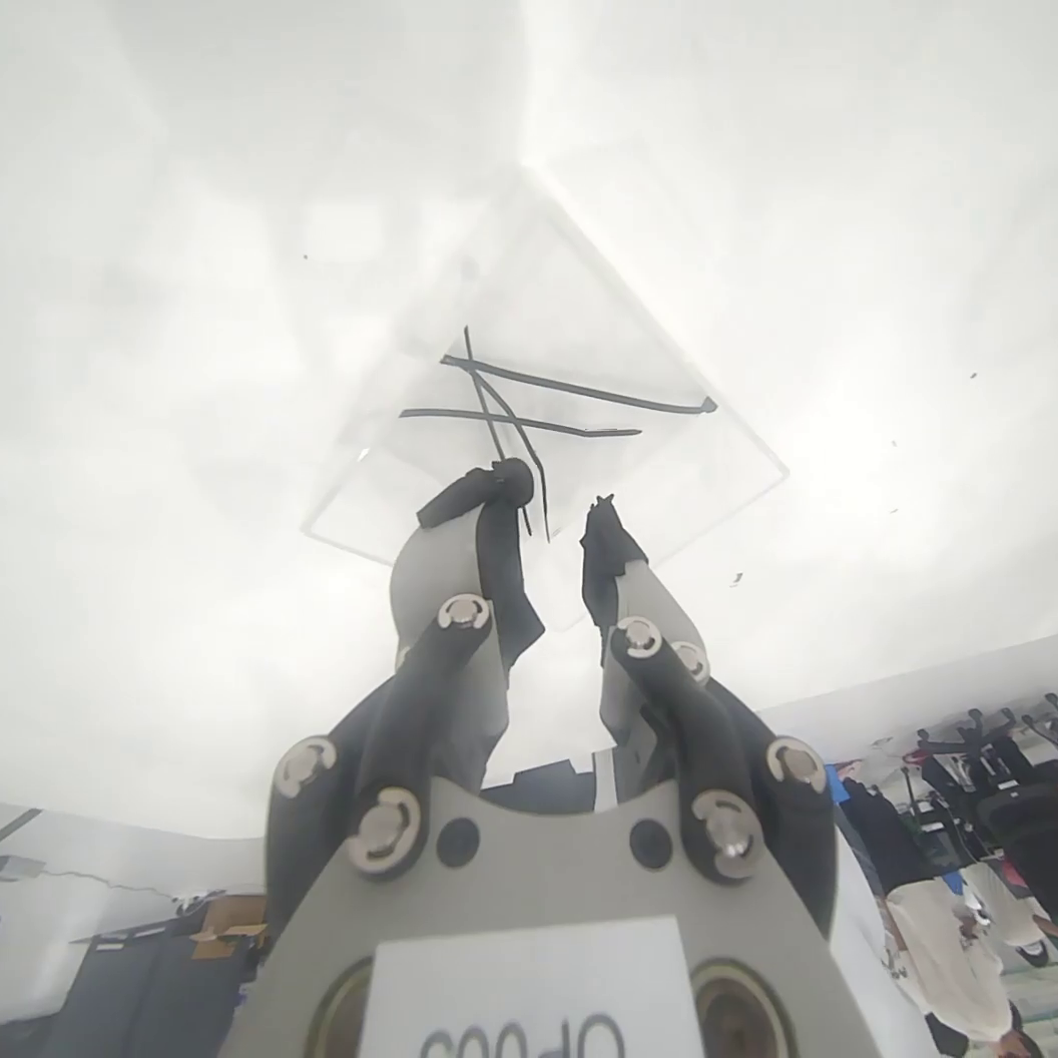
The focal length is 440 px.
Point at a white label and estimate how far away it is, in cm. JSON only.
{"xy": [600, 990], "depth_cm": 4.7}
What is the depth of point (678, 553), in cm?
21.1
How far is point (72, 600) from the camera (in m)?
0.174
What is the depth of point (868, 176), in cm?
11.4
